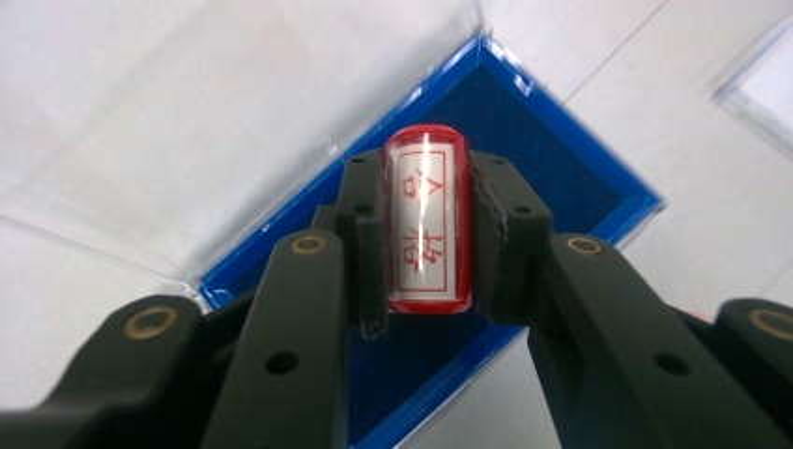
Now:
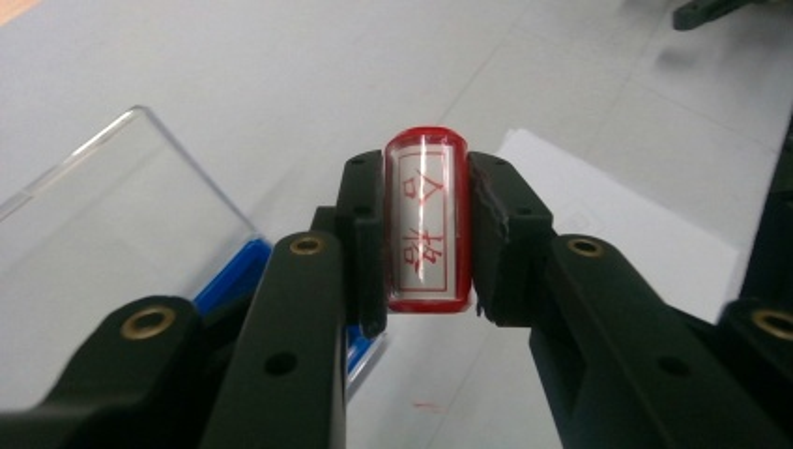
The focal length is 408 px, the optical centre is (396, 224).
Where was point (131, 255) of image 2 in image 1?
[299, 45]
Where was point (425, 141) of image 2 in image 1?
moved
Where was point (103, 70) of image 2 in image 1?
out of view
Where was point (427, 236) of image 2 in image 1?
moved
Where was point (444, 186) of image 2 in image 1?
moved
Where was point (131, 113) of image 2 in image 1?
out of view
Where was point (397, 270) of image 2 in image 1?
moved
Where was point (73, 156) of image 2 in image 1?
out of view
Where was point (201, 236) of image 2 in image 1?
[390, 30]
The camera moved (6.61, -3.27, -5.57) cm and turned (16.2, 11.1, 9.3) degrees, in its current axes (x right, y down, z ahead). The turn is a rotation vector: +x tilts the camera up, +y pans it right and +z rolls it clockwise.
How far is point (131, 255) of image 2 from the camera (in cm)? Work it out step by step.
In image 1: (299, 45)
Lens distortion: small
Corrected for the turn = (299, 45) rotated by (-16.2, -11.1, -9.3) degrees = (202, 186)
Parallax in x = 202 - 131 = 71 px
Pixels from centre = 202 - 396 = -194 px
Depth = (focal length · move right - pixels from centre · move ahead) / parallax = (408 · 6.61 - (-194) · (-5.57)) / 71 = (2696.88 - 1080.58) / 71 = 1616.3 / 71 = 22.8 cm
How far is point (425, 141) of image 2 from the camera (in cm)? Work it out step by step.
In image 1: it moved, so can't triangulate
Depth ≈ 10.5 cm
